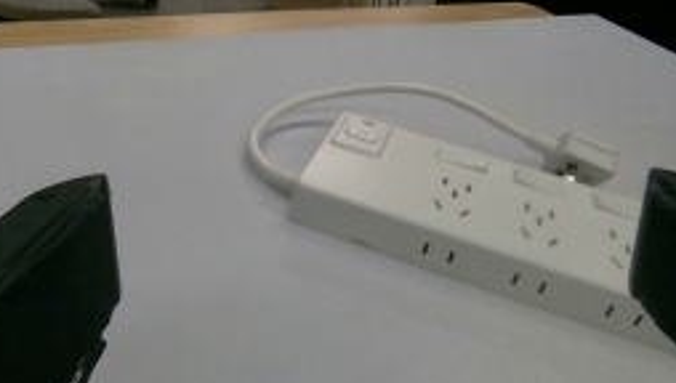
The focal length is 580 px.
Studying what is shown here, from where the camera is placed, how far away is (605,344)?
0.890 feet

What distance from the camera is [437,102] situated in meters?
0.442

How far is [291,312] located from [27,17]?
1713 mm

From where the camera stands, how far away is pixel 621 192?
0.385 m

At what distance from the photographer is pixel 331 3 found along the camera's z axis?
1.838 meters

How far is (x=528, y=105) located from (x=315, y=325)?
0.986 feet

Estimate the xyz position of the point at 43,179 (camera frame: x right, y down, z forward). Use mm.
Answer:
(-151, -6, 288)

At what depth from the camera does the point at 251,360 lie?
0.228 metres

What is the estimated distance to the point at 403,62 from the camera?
49.0 centimetres

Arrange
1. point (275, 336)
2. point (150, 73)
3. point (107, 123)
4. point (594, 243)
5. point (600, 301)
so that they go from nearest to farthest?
point (275, 336)
point (600, 301)
point (594, 243)
point (107, 123)
point (150, 73)

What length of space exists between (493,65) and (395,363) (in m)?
0.358

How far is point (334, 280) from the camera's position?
0.271 meters

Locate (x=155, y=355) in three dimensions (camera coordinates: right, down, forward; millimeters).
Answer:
(-70, 62, 221)

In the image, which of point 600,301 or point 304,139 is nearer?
point 600,301

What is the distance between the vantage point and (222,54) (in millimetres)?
441

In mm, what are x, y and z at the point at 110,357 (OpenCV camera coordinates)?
(-86, 62, 216)

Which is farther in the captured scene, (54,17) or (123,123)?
(54,17)

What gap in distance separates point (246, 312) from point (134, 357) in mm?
49

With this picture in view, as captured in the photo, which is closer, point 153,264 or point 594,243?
point 153,264

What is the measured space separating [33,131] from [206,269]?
14.5 centimetres

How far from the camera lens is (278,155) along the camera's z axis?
0.346 m

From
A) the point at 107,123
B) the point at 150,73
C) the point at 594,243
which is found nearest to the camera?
the point at 594,243

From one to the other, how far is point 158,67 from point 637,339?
33.5 centimetres
